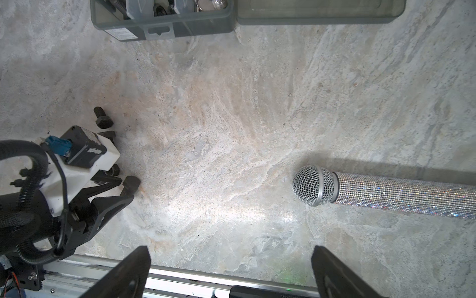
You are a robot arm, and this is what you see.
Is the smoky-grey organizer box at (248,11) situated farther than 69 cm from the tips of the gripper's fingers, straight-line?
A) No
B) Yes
A
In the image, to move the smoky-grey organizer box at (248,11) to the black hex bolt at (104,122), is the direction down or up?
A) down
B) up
A
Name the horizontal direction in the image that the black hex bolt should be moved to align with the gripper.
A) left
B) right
B
